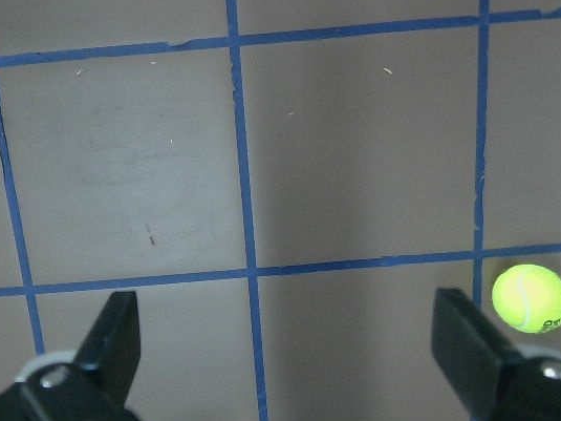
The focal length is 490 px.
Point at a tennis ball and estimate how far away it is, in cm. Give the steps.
Position in the image: (531, 296)
Edge pixels: (531, 265), (531, 332)
Span in pixels = 332 - 265 = 67 px
True span: about 6.5 cm
Distance = focal length * true span / span in pixels = 490 * 6.5 / 67 = 47.5 cm
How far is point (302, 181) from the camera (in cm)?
50.0
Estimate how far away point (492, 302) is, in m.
0.528
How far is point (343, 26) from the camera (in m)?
0.469
